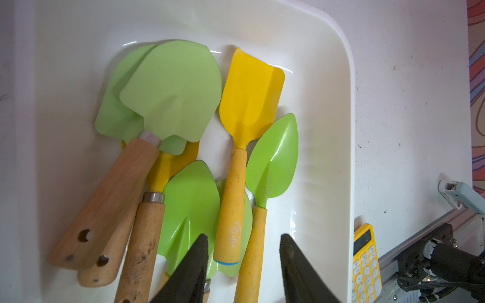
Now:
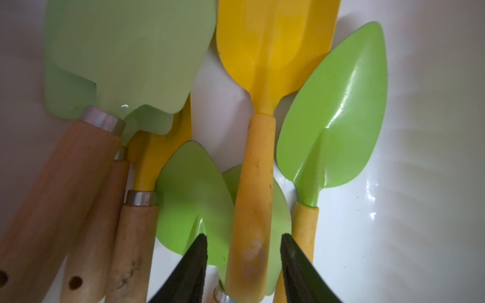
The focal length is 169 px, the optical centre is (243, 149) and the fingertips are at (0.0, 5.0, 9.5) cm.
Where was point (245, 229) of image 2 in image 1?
[230, 214]
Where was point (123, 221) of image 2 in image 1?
[144, 213]
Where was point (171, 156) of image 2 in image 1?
[181, 169]
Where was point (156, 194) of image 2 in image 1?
[164, 196]
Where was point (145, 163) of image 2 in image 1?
[159, 174]
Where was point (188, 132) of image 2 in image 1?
[195, 154]
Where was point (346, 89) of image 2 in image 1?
[280, 141]
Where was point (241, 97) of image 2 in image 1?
[226, 137]
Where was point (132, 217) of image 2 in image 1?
[151, 210]
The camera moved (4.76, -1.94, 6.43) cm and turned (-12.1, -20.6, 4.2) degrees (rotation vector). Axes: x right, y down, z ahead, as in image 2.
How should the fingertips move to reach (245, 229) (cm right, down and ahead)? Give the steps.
In image 1: (230, 214)
Lens distortion: small
With the camera's turn undone = (230, 214) rotated by (12.1, 20.6, -4.2) degrees = (295, 176)
Parallax in y = 176 - 229 = -53 px
Pixels from centre = 176 - 149 = 27 px
Depth = (focal length × move down - pixels from centre × move ahead) / parallax = (169 × (-1.94) - 27 × 6.43) / (-53) = (-327.86 - 173.61) / (-53) = -501.47 / (-53) = 9.5 cm
Right of the camera ≈ 0.1 cm
Down from the camera ≈ 4.2 cm
Offset = (right, down, depth) - fingertips = (0.1, 4.2, 9.5) - (0.0, 5.0, 9.5) = (0.1, -0.8, 0.0) cm
Would the fingertips close on that exact spot? yes
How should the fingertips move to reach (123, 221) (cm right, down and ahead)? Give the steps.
In image 1: (144, 213)
Lens distortion: small
With the camera's turn undone = (144, 213) rotated by (12.1, 20.6, -4.2) degrees = (220, 173)
Parallax in x = 220 - 123 = 97 px
Pixels from centre = 220 - 243 = -23 px
Depth = (focal length × move right - pixels from centre × move ahead) / parallax = (169 × 4.76 - (-23) × 6.43) / 97 = (804.44 - (-147.89)) / 97 = 952.33 / 97 = 9.8 cm
Right of the camera ≈ -6.9 cm
Down from the camera ≈ 3.9 cm
Offset = (right, down, depth) - fingertips = (-6.9, 3.9, 9.8) - (0.0, 5.0, 9.5) = (-6.9, -1.1, 0.3) cm
Would the fingertips close on that exact spot? no
